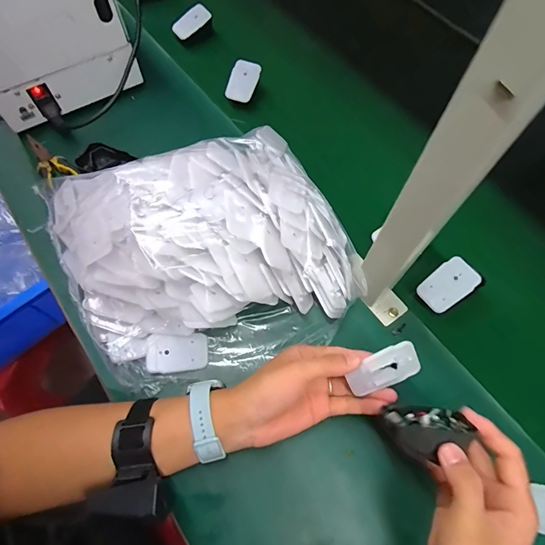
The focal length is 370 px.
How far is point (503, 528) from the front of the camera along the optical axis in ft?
0.86

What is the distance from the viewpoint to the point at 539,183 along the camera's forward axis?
0.64 m

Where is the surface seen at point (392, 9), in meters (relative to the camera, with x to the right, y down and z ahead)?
(0.278, -0.610, 0.849)

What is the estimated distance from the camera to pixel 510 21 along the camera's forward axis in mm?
173

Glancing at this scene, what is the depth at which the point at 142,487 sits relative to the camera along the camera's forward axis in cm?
31.3

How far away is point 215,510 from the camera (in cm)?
36.4

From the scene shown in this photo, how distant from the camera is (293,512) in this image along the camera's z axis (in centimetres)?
37.3

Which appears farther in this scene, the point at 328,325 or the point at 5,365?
the point at 5,365

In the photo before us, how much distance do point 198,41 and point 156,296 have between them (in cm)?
51.8

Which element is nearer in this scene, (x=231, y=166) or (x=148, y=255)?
(x=148, y=255)

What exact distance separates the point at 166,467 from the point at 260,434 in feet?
0.31

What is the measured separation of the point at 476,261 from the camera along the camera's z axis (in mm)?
708

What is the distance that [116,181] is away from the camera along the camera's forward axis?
414 millimetres

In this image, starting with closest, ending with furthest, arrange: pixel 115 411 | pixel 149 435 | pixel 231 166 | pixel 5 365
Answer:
pixel 149 435
pixel 115 411
pixel 231 166
pixel 5 365

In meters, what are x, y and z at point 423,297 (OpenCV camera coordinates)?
(0.185, 0.031, 0.450)

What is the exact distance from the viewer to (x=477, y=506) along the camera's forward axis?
25.8cm

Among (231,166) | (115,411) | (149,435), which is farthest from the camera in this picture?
(231,166)

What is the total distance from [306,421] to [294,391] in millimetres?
52

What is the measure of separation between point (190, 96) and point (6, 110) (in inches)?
10.45

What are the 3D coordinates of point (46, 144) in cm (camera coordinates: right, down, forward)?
(-34.1, -19.3, 55.2)

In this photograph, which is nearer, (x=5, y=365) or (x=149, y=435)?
(x=149, y=435)

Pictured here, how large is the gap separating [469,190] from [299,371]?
0.670 ft

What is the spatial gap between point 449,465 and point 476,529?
4.0 centimetres
